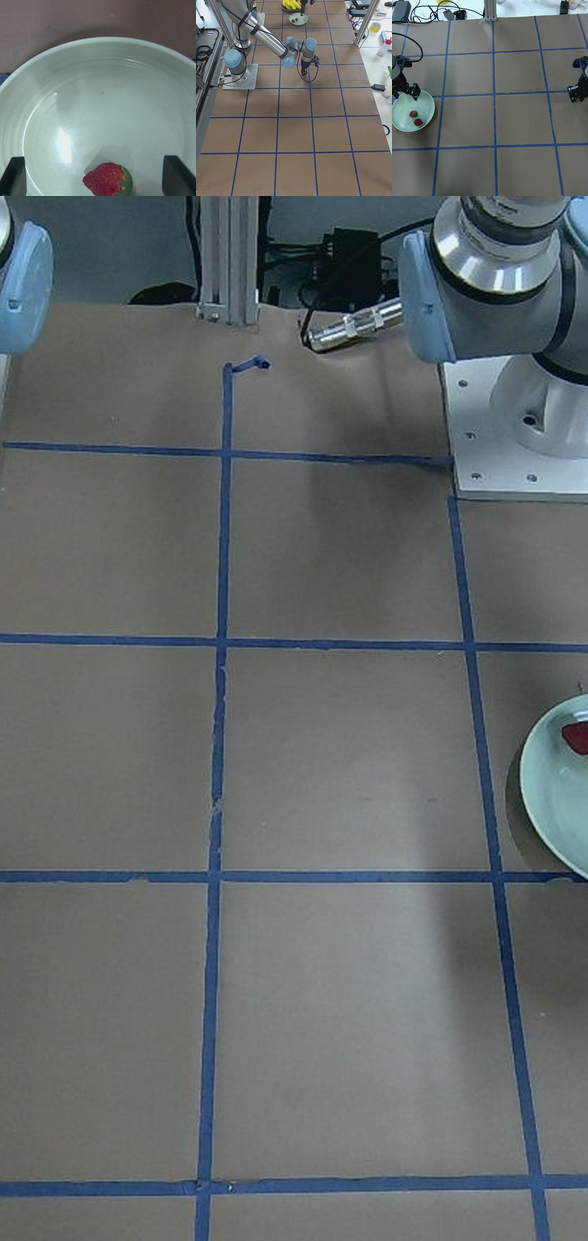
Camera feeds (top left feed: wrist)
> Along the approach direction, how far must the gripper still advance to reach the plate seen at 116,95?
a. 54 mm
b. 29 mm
a
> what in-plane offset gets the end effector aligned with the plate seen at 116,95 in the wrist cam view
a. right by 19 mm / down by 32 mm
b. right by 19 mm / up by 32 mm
b
